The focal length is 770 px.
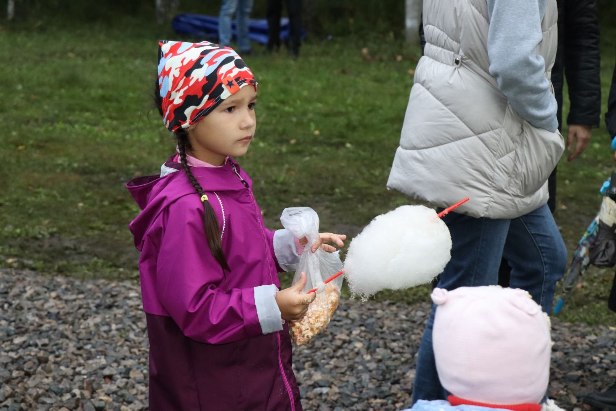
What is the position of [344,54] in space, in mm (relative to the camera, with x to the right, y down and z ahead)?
(696, -2847, 14656)

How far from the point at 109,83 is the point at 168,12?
332 inches

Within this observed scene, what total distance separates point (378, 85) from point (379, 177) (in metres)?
4.68

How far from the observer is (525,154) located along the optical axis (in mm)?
2701

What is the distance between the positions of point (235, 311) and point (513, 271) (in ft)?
4.84

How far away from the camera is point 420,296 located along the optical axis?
16.4 feet

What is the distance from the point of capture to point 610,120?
3371 mm

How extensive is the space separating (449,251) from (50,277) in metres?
3.55

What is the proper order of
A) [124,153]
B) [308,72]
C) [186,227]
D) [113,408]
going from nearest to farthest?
[186,227] → [113,408] → [124,153] → [308,72]

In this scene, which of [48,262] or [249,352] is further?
[48,262]

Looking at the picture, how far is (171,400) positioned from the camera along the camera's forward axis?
2236 mm

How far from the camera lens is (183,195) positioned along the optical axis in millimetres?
2117

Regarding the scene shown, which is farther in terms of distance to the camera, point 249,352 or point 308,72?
point 308,72

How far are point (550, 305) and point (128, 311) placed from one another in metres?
2.51

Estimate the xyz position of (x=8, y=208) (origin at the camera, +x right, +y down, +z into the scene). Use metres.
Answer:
(-2.41, 0.02, 6.22)

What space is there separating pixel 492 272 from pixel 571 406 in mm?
1101

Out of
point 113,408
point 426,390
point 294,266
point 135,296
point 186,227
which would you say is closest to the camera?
point 186,227

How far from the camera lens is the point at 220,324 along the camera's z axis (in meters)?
2.01

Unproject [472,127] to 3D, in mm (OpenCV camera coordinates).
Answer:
(567, -268, 2664)

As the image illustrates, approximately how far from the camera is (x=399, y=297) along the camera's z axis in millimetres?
4957

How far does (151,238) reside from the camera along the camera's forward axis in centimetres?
214

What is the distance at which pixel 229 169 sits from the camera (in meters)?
2.31

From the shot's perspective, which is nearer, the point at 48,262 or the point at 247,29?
the point at 48,262
